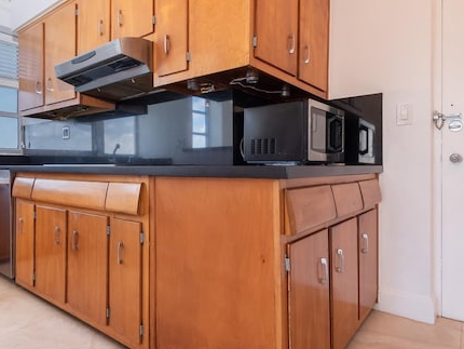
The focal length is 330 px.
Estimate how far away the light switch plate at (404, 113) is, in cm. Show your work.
Endpoints: (404, 103), (404, 125)
Physical size ≈ 13.0 cm
Apparent size = 125 − 103 = 22 px
Distance = focal length × physical size / apparent size = 330 × 13.0 / 22 = 195.0 cm
